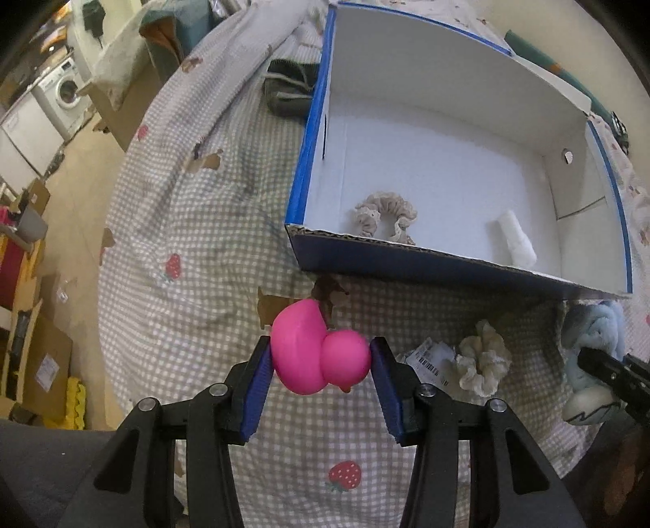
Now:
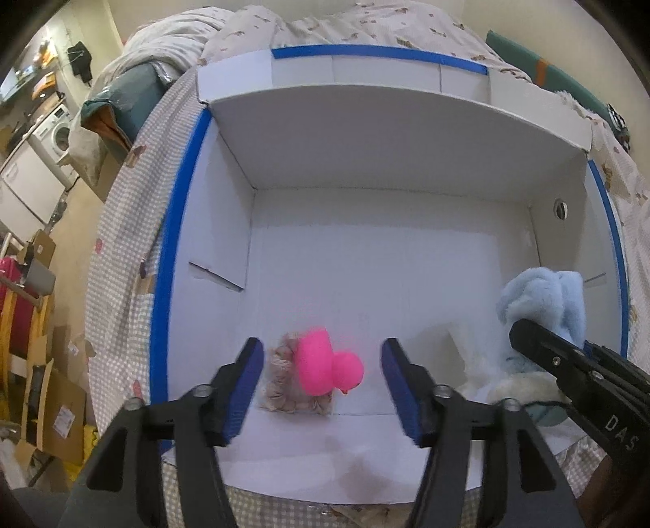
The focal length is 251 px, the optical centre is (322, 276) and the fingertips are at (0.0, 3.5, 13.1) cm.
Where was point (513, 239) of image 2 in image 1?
[532, 172]
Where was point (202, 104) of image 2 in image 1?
[330, 7]
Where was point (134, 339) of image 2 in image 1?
[178, 212]
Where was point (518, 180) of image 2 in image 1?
[537, 128]
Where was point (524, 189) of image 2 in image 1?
[540, 138]
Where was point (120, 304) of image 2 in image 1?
[164, 180]
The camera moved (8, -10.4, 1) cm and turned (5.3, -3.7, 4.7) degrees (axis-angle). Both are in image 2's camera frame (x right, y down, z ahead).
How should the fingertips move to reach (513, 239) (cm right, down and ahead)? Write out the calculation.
Match in image 1: (532, 172)
Lens distortion: too large to triangulate
Depth: about 21.3 cm
Right of the camera: about 20.8 cm
Down from the camera: about -4.1 cm
Offset = (right, down, depth) - fingertips = (20.8, -4.1, 21.3) - (0.0, 3.5, 13.1) = (20.8, -7.6, 8.2) cm
Would the fingertips close on that exact spot? no
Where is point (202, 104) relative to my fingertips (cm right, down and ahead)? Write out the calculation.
Match in image 1: (330, 7)
Lens distortion: too large to triangulate
Depth: about 12.8 cm
Right of the camera: about -8.3 cm
Down from the camera: about -11.9 cm
Offset = (right, down, depth) - fingertips = (-8.3, -11.9, 12.8) - (0.0, 3.5, 13.1) = (-8.3, -15.4, -0.3) cm
Would the fingertips close on that exact spot? no
